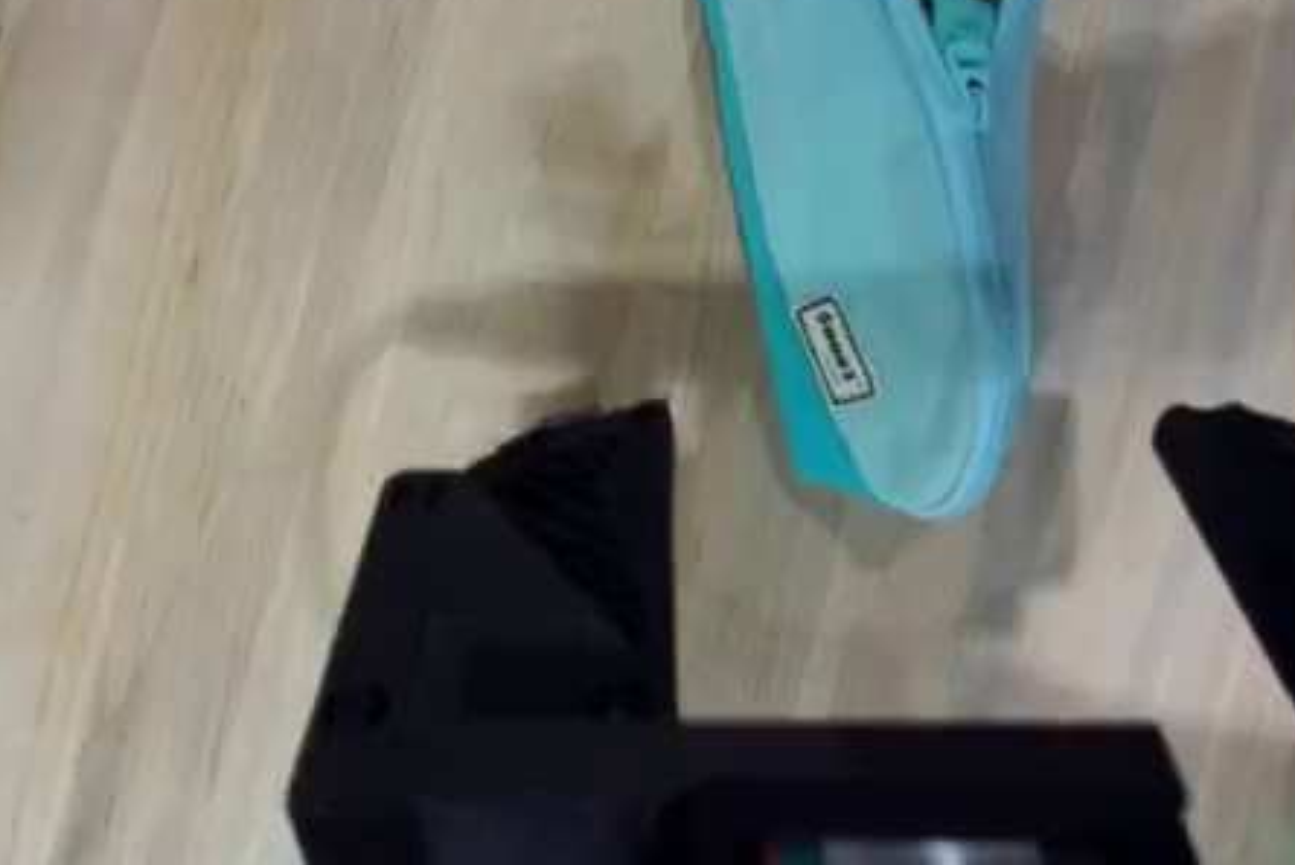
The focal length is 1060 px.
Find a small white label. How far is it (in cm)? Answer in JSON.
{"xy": [833, 350], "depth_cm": 31.8}
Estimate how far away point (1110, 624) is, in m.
0.359
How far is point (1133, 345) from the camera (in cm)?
36.3
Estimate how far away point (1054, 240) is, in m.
0.365
